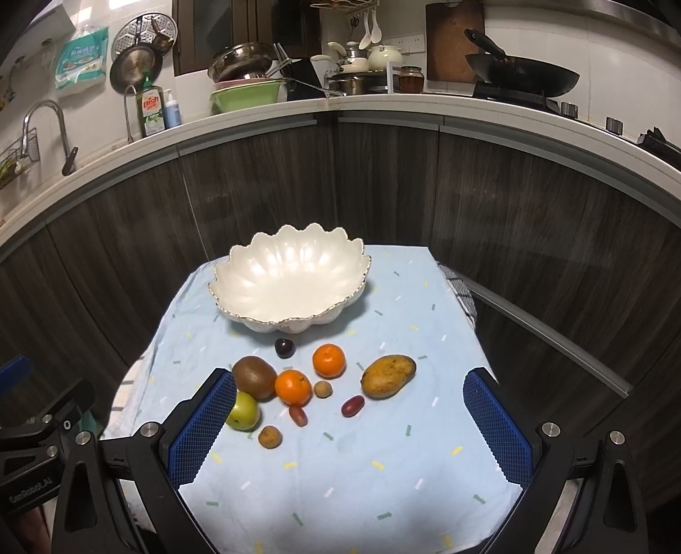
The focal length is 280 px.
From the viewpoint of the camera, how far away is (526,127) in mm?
317

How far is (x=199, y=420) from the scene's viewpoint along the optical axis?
7.4 centimetres

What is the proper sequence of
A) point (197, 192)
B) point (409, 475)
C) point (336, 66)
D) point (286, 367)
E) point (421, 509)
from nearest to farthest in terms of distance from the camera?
1. point (421, 509)
2. point (409, 475)
3. point (286, 367)
4. point (197, 192)
5. point (336, 66)

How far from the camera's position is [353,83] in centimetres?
103.5

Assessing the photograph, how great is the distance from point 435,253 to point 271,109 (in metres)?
0.547

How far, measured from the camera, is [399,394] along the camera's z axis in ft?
1.067

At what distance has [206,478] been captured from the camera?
0.233 meters

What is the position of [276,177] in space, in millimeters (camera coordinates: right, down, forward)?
(-180, -277, 724)

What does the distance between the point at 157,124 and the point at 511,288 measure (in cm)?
121.2

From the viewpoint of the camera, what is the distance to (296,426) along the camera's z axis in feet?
0.982

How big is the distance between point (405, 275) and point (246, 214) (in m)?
0.461

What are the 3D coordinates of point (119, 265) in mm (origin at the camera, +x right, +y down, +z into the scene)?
(-561, -37, 539)

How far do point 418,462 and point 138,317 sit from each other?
2.506ft

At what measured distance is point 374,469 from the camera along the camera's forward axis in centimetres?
24.7

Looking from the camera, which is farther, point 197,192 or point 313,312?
point 197,192

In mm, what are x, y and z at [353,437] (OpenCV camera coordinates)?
(14, 185, 284)

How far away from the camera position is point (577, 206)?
1.024 feet

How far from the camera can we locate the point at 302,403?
1.033 feet

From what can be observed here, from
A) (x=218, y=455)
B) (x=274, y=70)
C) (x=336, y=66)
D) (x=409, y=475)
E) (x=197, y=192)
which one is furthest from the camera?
(x=336, y=66)

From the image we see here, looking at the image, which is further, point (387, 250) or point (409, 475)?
point (387, 250)

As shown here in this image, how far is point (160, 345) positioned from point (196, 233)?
342 mm

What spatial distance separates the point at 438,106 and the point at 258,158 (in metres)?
0.463

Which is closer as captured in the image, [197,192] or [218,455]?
[218,455]
